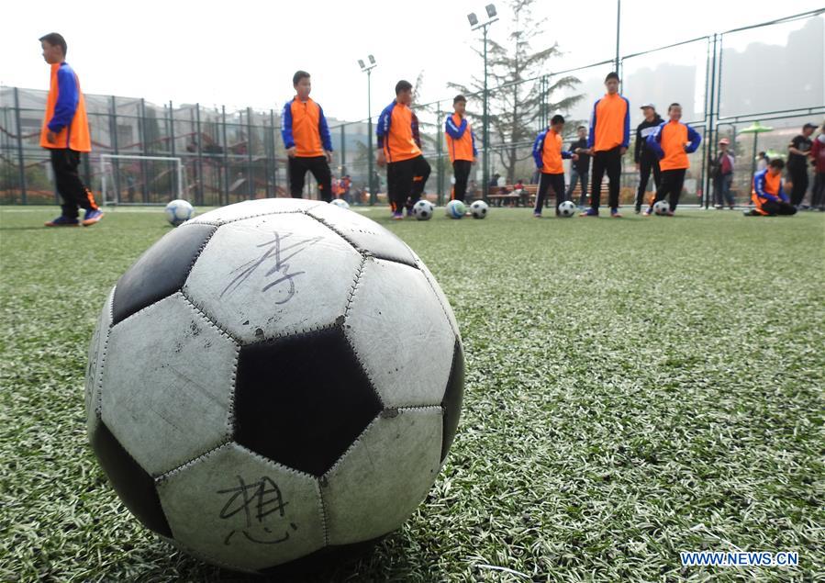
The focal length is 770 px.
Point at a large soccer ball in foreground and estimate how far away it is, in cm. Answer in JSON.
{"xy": [275, 384], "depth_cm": 39.9}
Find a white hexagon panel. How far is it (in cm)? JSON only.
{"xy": [168, 385], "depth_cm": 40.2}
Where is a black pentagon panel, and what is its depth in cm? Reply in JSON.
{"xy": [303, 399], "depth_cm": 39.8}
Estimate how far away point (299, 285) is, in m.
0.411
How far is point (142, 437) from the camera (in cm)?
40.5
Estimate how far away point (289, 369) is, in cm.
40.0
